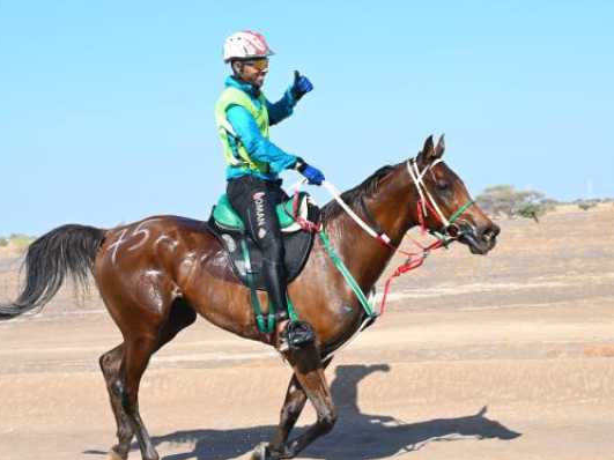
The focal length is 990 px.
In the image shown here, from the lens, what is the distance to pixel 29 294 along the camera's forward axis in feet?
30.5

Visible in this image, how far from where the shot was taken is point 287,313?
24.6 ft

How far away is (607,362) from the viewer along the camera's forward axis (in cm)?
1103

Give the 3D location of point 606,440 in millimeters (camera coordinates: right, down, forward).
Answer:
(2694, 1899, 8928)

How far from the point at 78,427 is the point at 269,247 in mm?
4601

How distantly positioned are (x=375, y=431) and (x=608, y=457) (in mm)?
2398

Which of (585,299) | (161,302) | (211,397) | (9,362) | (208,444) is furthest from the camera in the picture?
(585,299)

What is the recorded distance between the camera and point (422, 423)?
1009cm

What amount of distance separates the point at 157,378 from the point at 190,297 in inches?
165

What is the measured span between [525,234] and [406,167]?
103 feet

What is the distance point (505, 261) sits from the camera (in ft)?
102

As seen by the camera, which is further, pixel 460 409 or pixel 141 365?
pixel 460 409

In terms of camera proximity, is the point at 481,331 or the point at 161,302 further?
the point at 481,331

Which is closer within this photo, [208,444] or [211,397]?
[208,444]

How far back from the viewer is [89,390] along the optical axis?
39.0 ft

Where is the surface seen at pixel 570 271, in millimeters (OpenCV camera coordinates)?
(7413, 1154, 27872)

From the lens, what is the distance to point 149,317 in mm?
8330

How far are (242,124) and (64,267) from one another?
271cm

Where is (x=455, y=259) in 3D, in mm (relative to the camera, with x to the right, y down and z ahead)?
(4865, 969, 32510)

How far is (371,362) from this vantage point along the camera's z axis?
13.9m

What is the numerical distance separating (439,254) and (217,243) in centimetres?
2685

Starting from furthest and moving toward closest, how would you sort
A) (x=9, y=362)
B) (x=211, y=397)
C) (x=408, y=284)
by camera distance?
1. (x=408, y=284)
2. (x=9, y=362)
3. (x=211, y=397)

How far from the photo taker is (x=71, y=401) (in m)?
11.7
